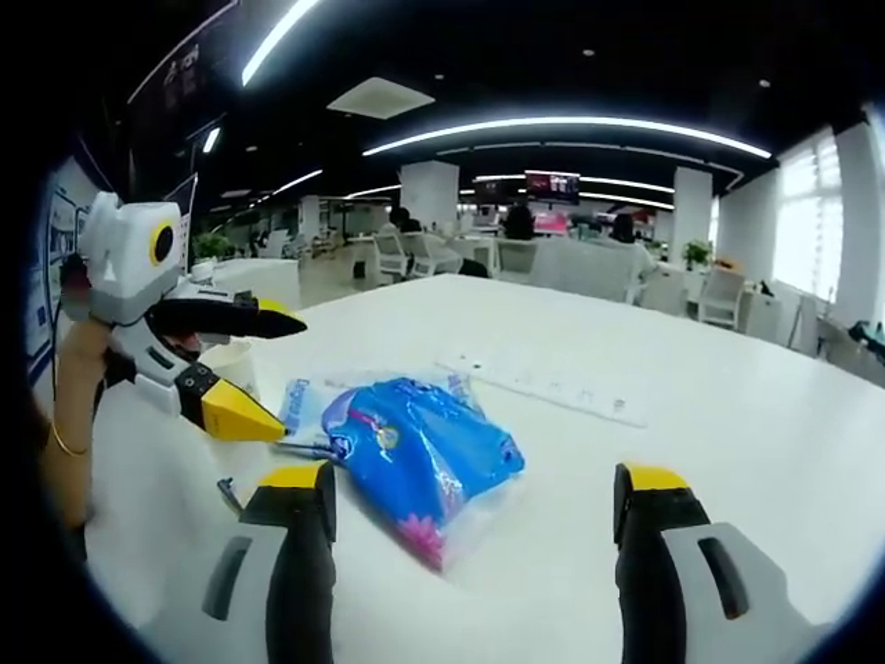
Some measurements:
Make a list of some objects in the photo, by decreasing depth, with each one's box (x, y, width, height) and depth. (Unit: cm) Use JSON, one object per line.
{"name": "white office chair", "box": [373, 232, 35, 49], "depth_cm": 346.6}
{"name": "white office chair", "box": [402, 232, 58, 46], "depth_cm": 316.8}
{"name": "wall-mounted screen", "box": [525, 170, 54, 35], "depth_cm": 309.1}
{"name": "green potted plant", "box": [682, 239, 30, 32], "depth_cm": 250.2}
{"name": "white office chair", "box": [640, 264, 46, 53], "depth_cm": 238.0}
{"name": "white office chair", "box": [259, 230, 29, 29], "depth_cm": 221.9}
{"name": "white office chair", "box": [496, 239, 42, 45], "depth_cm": 217.8}
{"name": "white office chair", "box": [530, 238, 105, 65], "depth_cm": 133.8}
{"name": "white power strip", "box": [437, 354, 210, 73], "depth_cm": 36.3}
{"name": "white cup", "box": [199, 339, 60, 61], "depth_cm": 22.0}
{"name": "blue plastic package", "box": [322, 378, 203, 192], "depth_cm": 17.2}

